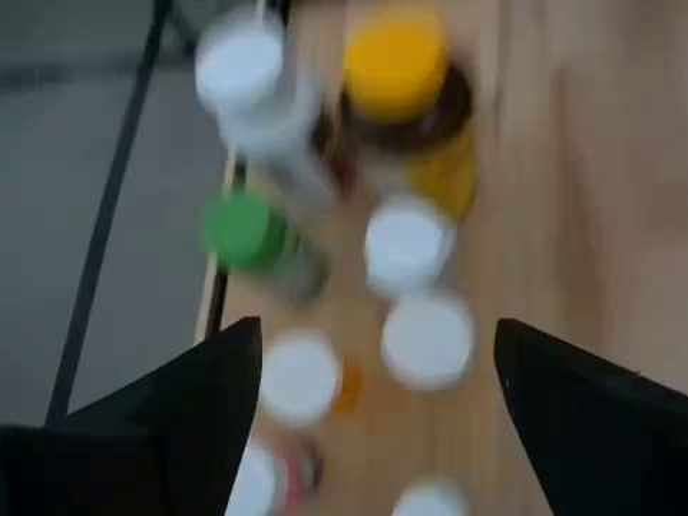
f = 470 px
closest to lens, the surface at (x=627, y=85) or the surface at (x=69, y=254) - The surface at (x=627, y=85)
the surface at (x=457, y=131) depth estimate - 8.9 inches
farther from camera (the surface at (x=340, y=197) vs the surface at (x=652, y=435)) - The surface at (x=340, y=197)
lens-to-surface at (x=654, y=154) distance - 13.0 inches
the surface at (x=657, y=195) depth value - 12.7 inches
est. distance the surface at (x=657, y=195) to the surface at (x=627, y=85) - 3.7 inches
